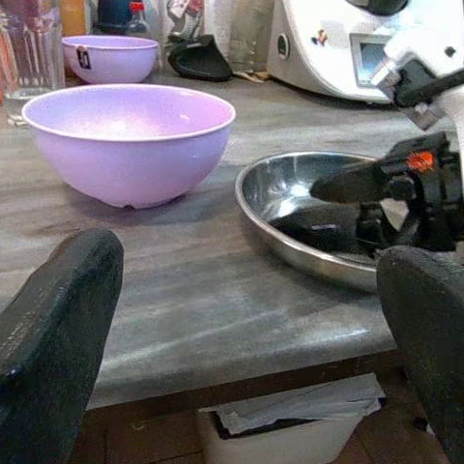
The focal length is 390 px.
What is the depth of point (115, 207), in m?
0.273
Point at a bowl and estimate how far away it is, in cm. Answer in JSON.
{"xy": [134, 145], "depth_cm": 21.3}
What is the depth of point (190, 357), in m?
0.169
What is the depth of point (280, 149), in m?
0.391
